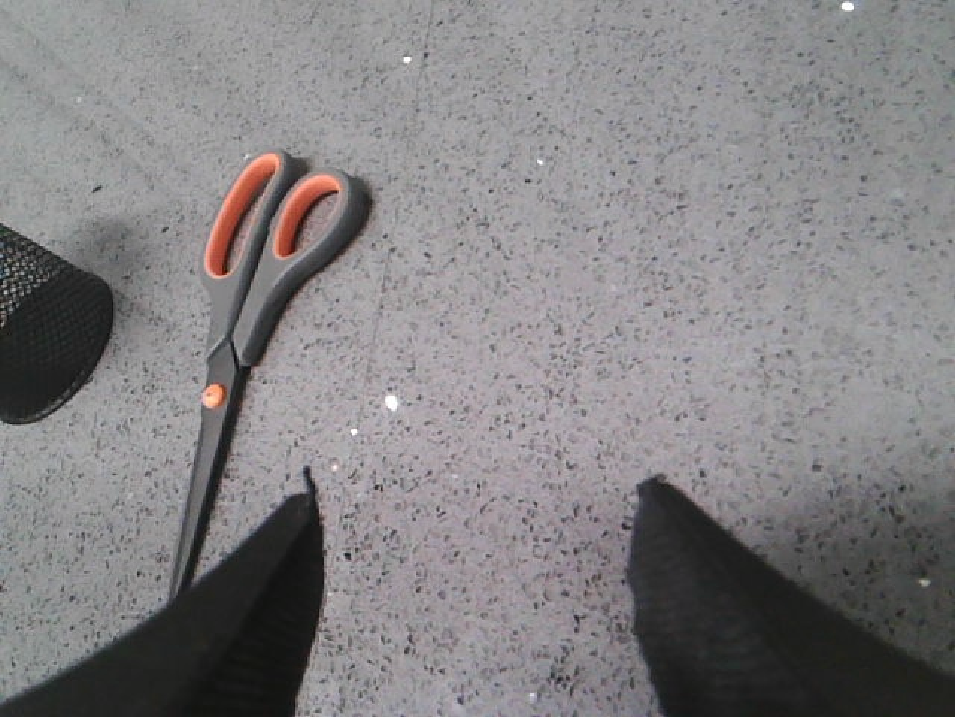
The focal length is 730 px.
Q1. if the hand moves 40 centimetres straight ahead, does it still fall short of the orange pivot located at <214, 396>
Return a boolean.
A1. false

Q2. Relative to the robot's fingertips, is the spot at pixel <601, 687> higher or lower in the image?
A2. lower

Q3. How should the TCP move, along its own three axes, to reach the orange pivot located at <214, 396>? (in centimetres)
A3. 10.7 left, 5.4 down, 17.4 forward

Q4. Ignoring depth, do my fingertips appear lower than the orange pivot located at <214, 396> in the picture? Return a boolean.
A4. true

